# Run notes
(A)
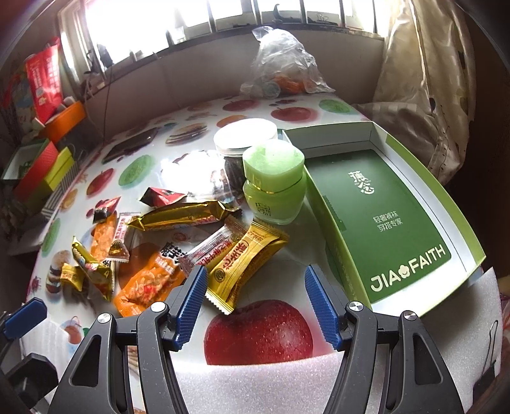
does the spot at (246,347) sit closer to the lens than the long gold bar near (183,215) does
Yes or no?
Yes.
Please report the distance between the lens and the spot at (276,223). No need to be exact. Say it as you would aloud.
One hundred eighty-nine millimetres.
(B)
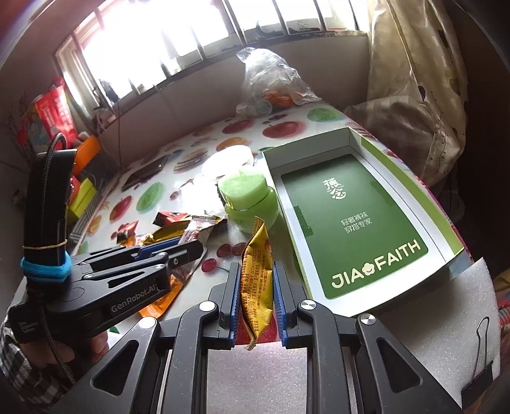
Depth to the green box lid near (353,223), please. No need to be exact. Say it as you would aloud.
One hundred ninety-two millimetres.
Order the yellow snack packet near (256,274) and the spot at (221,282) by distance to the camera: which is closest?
The yellow snack packet near (256,274).
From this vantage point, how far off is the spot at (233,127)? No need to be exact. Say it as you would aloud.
Five hundred one millimetres.
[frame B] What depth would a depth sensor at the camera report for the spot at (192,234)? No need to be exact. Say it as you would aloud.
One hundred eighty-six millimetres.
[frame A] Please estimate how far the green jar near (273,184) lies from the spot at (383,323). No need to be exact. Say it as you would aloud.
One hundred twenty-one millimetres.
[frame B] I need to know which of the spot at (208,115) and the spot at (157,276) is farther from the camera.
The spot at (208,115).
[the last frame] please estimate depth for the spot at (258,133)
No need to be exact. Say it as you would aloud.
Four hundred twenty millimetres.
